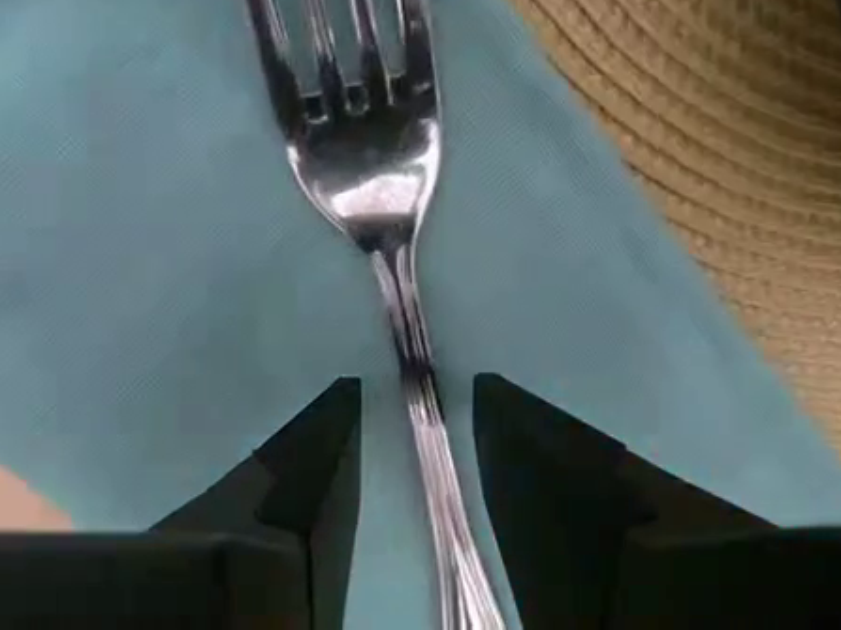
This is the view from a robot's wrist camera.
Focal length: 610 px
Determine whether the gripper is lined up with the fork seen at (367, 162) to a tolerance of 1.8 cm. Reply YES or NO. NO
